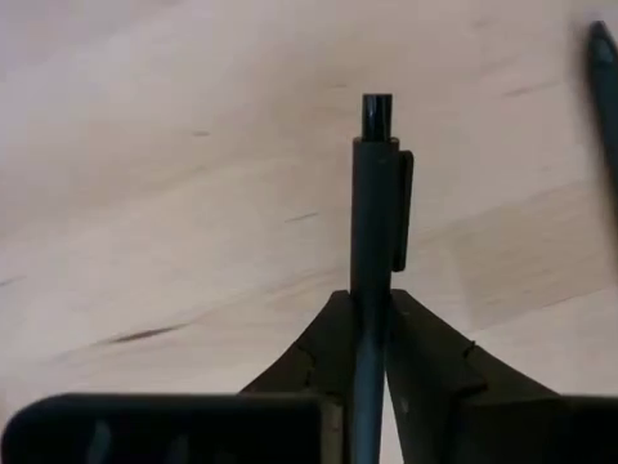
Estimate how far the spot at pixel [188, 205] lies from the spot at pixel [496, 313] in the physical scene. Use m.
approx. 0.125 m

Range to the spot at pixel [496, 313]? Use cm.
approx. 16.3 cm

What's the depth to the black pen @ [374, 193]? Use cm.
approx. 9.1 cm

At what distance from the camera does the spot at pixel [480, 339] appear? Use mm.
approx. 167 mm

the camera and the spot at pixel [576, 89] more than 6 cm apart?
yes

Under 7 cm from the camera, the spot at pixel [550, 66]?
no

